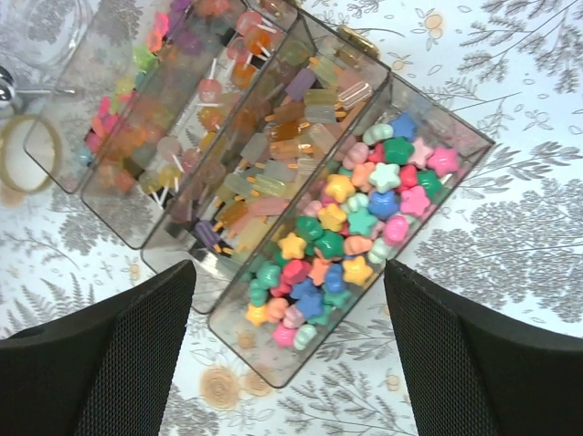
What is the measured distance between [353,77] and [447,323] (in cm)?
24.6

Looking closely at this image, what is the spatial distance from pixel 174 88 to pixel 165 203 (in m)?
0.109

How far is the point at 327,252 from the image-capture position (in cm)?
27.9

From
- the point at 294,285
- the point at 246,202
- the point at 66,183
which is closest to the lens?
the point at 294,285

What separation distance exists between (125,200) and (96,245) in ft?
0.200

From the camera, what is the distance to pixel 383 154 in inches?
10.95

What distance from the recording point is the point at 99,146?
367mm

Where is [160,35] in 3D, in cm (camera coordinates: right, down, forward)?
(-12.7, -17.8, 34.7)

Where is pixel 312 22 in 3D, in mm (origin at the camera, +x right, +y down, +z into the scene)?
(15, -139, 254)

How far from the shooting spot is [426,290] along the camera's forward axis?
106 millimetres

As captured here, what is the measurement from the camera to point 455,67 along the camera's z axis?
0.285m

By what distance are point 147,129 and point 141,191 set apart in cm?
6.8

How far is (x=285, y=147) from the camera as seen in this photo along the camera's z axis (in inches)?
12.21

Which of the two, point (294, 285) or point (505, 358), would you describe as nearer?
point (505, 358)

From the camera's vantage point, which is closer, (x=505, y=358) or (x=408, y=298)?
(x=505, y=358)

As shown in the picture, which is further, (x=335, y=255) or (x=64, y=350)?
(x=335, y=255)

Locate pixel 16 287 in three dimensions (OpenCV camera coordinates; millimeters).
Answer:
(-315, 80, 406)

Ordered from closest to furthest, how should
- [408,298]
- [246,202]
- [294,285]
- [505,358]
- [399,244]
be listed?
1. [505,358]
2. [408,298]
3. [399,244]
4. [294,285]
5. [246,202]

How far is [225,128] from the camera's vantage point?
0.892 ft

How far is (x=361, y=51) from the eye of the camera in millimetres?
250

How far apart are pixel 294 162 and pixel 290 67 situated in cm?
7.7

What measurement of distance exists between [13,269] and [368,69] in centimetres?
43.7

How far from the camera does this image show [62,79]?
385 mm
